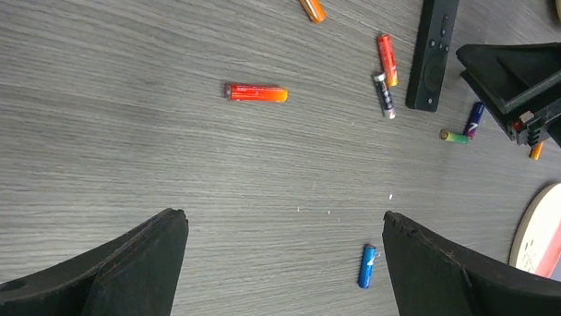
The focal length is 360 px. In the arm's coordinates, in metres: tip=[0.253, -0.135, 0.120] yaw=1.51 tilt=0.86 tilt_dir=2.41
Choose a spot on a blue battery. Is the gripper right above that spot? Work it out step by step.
Blue battery: at (366, 272)
Going straight down, the gripper lands at: (189, 169)
Error right in the image ≈ 0.167 m
Error up in the image ≈ -0.124 m
Image right, in the arm's axes = (cos(yaw), sin(yaw)) = (cos(1.51), sin(1.51)) = (0.061, 0.998)
Image up, in the arm's axes = (-sin(yaw), cos(yaw)) = (-0.998, 0.061)
Move = error right × image right + error up × image up = 0.167 × (0.061, 0.998) + (-0.124) × (-0.998, 0.061) = (0.134, 0.159) m
Target = tip + move = (0.253, -0.135) + (0.134, 0.159) = (0.387, 0.024) m
Distance to move = √(0.134² + 0.159²) = 0.208 m
Lined up (within 0.02 m)? 0.208 ≥ 0.02, so no
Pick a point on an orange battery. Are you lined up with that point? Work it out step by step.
Orange battery: at (253, 92)
Going straight down, the gripper lands at: (189, 169)
Error right in the image ≈ 0.042 m
Error up in the image ≈ 0.048 m
Image right, in the arm's axes = (cos(yaw), sin(yaw)) = (cos(1.51), sin(1.51)) = (0.061, 0.998)
Image up, in the arm's axes = (-sin(yaw), cos(yaw)) = (-0.998, 0.061)
Move = error right × image right + error up × image up = 0.042 × (0.061, 0.998) + 0.048 × (-0.998, 0.061) = (-0.045, 0.045) m
Target = tip + move = (0.253, -0.135) + (-0.045, 0.045) = (0.208, -0.090) m
Distance to move = √((-0.045)² + 0.045²) = 0.064 m
Lined up (within 0.02 m)? 0.064 ≥ 0.02, so no
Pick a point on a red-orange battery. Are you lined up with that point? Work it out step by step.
Red-orange battery: at (385, 42)
Going straight down, the gripper lands at: (189, 169)
Error right in the image ≈ 0.166 m
Error up in the image ≈ 0.087 m
Image right, in the arm's axes = (cos(yaw), sin(yaw)) = (cos(1.51), sin(1.51)) = (0.061, 0.998)
Image up, in the arm's axes = (-sin(yaw), cos(yaw)) = (-0.998, 0.061)
Move = error right × image right + error up × image up = 0.166 × (0.061, 0.998) + 0.087 × (-0.998, 0.061) = (-0.077, 0.171) m
Target = tip + move = (0.253, -0.135) + (-0.077, 0.171) = (0.176, 0.036) m
Distance to move = √((-0.077)² + 0.171²) = 0.188 m
Lined up (within 0.02 m)? 0.188 ≥ 0.02, so no
